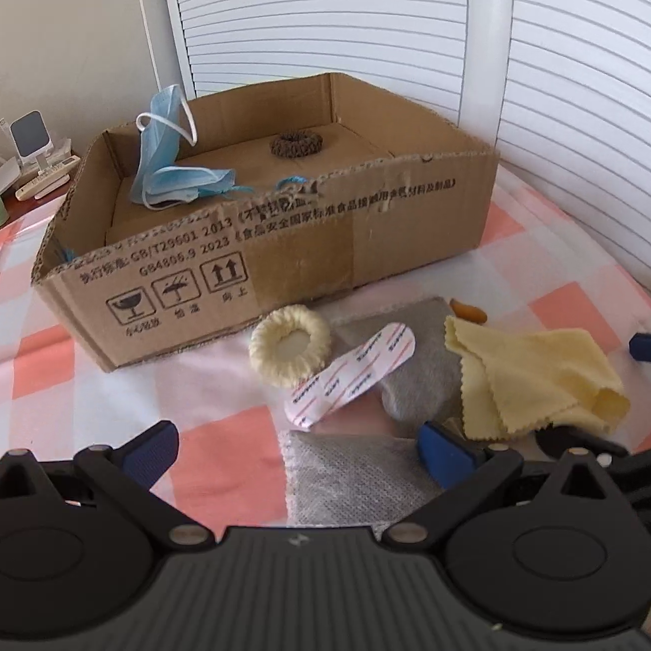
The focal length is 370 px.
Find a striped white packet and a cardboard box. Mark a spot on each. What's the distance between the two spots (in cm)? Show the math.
Striped white packet: at (353, 381), depth ≈ 16.4 cm
Cardboard box: at (283, 241), depth ≈ 16.9 cm
Difference across the image ≈ 7.1 cm
Depth difference = 16.9 − 16.4 = 0.5 cm
Distance = √(difference across the image² + depth difference²) = √(7.1² + 0.5²) = 7.1 cm
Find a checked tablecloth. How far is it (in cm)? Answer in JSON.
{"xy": [203, 441], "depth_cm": 17.0}
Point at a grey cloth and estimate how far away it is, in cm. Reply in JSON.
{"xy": [418, 371], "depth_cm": 16.4}
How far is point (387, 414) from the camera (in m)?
0.168
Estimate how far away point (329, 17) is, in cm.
40.3
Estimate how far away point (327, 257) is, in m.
0.187
